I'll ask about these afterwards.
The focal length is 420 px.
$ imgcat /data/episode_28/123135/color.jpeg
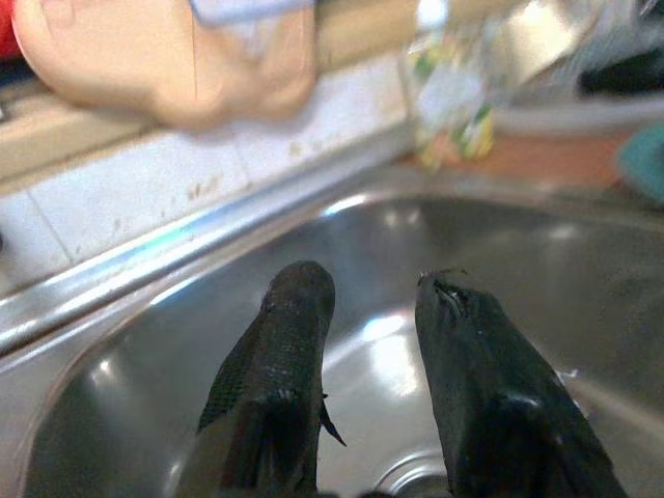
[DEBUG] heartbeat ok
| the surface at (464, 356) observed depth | 69 millimeters |
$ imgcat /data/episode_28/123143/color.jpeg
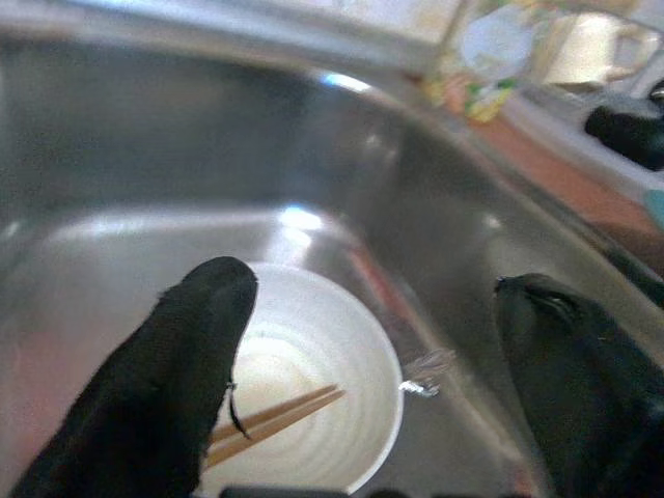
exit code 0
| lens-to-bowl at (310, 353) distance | 300 millimeters |
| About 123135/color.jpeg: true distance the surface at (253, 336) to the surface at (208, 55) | 380 millimeters |
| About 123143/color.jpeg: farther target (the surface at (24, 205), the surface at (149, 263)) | The surface at (149, 263) |
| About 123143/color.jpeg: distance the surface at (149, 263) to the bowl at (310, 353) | 147 millimeters |
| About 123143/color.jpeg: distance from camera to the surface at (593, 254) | 264 millimeters |
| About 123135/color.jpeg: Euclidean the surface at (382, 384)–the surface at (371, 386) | 10 millimeters |
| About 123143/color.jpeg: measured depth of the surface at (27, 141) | 249 millimeters |
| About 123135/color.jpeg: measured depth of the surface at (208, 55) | 380 millimeters |
